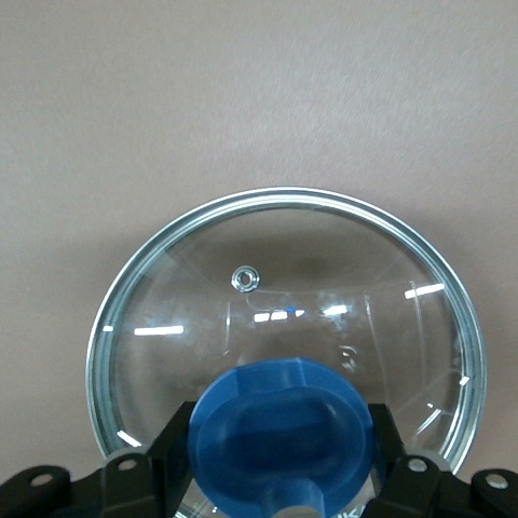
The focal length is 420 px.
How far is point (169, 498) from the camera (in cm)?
12.6
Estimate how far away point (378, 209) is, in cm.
18.0
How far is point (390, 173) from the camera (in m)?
0.18
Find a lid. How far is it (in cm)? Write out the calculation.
Position in the image: (282, 272)
Edges: (97, 316), (479, 334)
Apparent size = sqrt((479 - 97)^2 + (334 - 316)^2) = 382 px
Real size ≈ 16.7 cm
Depth = focal length * real size / apparent size = 420 * 16.7 / 382 = 18.4 cm
